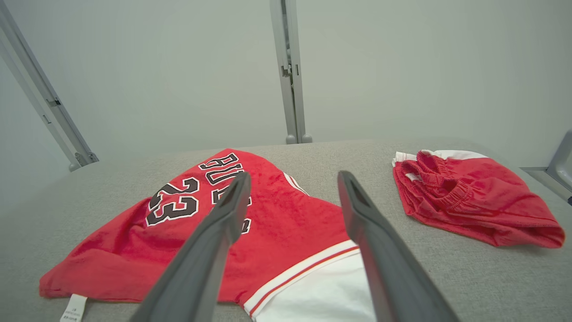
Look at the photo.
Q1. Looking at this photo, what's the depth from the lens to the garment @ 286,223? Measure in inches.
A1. 11.3 inches

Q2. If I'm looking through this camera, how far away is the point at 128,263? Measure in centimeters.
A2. 26.5 centimeters

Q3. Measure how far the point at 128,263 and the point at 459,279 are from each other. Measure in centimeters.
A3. 38.0 centimeters

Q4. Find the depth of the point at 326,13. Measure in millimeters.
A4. 673 millimeters

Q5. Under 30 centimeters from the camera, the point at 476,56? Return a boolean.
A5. false

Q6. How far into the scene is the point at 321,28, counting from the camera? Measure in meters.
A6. 0.695 meters

